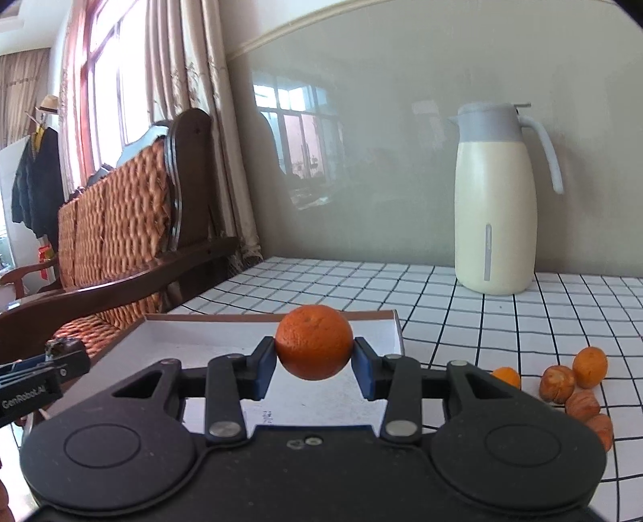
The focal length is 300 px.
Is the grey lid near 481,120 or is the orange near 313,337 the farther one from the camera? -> The grey lid
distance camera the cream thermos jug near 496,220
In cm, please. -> 33.6 centimeters
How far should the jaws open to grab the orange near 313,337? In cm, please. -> 3.2 centimeters
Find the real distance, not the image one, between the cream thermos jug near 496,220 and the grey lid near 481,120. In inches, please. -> 5.3 inches
